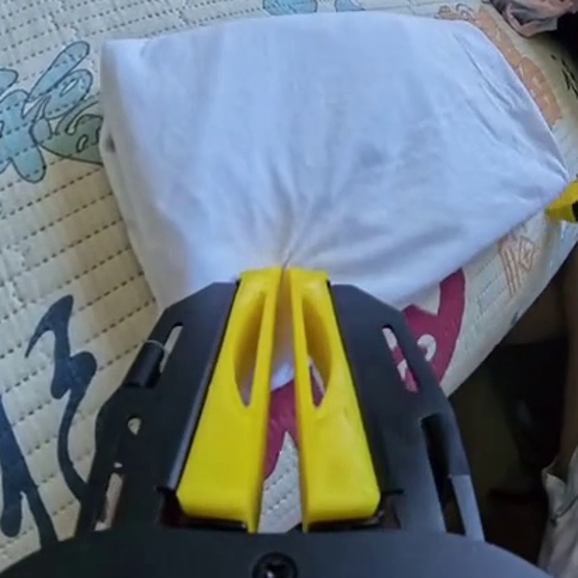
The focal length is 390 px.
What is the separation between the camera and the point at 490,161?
0.648 feet

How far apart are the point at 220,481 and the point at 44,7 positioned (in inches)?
8.39

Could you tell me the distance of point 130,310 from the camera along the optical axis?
0.456 feet

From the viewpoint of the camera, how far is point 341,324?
0.322 feet

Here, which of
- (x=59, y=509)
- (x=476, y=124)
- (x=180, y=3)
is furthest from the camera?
(x=476, y=124)

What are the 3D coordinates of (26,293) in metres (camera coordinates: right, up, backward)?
(-0.095, -0.003, -0.123)

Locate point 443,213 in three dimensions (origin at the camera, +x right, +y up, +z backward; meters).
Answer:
(0.073, 0.035, -0.175)

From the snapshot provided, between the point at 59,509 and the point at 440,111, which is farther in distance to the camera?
the point at 440,111

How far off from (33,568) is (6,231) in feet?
0.397

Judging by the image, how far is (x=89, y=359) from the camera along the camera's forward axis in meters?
0.129

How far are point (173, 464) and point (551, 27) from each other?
0.524 meters

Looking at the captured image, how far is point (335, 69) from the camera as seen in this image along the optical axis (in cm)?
15.8

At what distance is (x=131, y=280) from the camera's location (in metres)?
0.141

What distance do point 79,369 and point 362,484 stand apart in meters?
0.107

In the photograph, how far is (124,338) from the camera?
5.37 inches

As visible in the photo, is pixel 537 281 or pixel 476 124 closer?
pixel 476 124

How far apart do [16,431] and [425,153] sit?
8.16 inches

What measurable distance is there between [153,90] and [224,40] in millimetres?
41

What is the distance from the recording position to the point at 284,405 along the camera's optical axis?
0.510 ft

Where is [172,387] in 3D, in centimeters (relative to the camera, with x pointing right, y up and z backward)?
(-2.5, -2.1, -8.1)

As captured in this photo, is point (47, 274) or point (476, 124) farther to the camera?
point (476, 124)

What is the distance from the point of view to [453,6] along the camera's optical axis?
0.274 metres

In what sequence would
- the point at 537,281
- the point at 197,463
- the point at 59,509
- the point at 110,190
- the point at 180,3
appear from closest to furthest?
the point at 197,463 → the point at 59,509 → the point at 110,190 → the point at 180,3 → the point at 537,281
